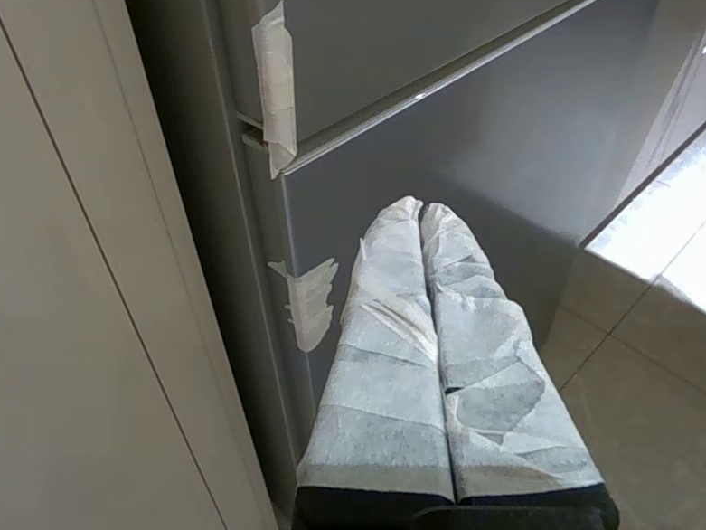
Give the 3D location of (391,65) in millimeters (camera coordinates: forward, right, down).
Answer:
(436, 29, -149)

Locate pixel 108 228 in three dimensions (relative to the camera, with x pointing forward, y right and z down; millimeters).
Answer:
(443, -183, -27)

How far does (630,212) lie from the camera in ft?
4.682

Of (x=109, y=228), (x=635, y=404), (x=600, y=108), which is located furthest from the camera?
(x=635, y=404)

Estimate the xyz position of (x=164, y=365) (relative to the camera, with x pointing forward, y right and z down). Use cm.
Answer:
(56.7, -17.9, 9.6)

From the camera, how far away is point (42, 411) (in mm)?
491

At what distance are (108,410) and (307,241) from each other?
9.98 inches

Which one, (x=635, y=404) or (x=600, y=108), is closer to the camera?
(x=600, y=108)

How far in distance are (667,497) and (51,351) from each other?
973mm

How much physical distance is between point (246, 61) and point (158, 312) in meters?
0.258

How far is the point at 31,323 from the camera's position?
0.440 m

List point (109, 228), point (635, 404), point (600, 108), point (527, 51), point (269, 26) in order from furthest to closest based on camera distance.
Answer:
point (635, 404), point (600, 108), point (527, 51), point (109, 228), point (269, 26)

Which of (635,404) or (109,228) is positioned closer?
(109,228)

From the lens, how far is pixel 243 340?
0.622m

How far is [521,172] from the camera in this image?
696mm

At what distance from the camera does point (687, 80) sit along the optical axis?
120.9 cm

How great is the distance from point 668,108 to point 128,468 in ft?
3.918

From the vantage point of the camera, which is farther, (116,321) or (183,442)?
(183,442)

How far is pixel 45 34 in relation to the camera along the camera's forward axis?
0.343 meters

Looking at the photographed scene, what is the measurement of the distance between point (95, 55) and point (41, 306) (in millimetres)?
188

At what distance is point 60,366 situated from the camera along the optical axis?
0.478m

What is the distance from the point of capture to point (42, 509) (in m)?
0.552

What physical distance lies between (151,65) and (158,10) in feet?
0.173
